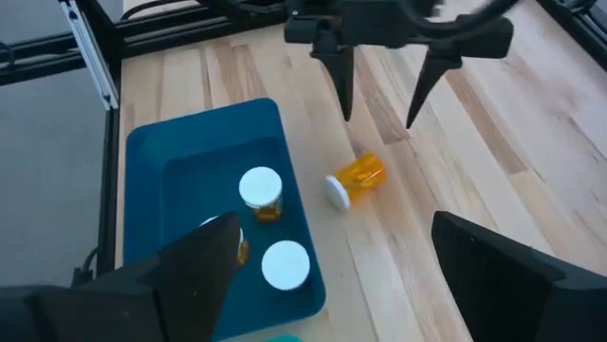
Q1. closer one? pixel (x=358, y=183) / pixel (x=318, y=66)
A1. pixel (x=358, y=183)

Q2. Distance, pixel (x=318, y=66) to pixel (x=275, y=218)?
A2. 0.262 m

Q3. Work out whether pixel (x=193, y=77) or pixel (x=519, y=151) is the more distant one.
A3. pixel (x=193, y=77)

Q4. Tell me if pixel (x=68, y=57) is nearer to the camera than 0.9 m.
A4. yep

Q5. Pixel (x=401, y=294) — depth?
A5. 0.329 m

